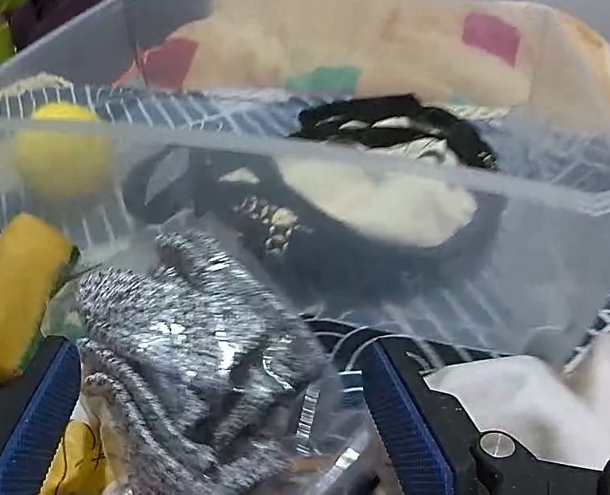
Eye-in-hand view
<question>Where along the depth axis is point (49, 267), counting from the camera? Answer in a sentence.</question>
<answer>Relative to the camera, point (49, 267) sits at a depth of 161 mm.</answer>
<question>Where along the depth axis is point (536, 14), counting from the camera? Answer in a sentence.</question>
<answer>Relative to the camera, point (536, 14) sits at a depth of 210 mm.</answer>
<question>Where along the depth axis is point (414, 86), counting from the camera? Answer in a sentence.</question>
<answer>Relative to the camera, point (414, 86) sits at a depth of 266 mm.</answer>
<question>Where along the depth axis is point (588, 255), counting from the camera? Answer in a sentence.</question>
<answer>Relative to the camera, point (588, 255) sits at a depth of 115 mm.</answer>
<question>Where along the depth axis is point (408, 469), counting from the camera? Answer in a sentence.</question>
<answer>Relative to the camera, point (408, 469) sits at a depth of 86 mm.</answer>
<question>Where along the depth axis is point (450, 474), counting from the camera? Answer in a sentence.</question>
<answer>Relative to the camera, point (450, 474) sits at a depth of 73 mm.</answer>
